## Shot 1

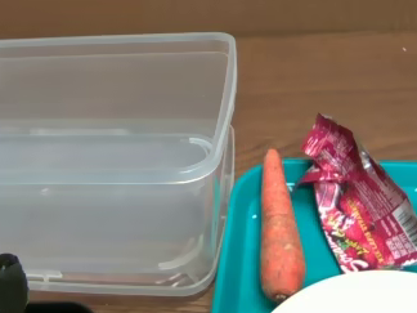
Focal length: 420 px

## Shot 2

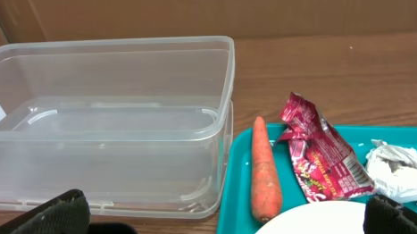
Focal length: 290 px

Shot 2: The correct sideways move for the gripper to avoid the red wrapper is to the left.
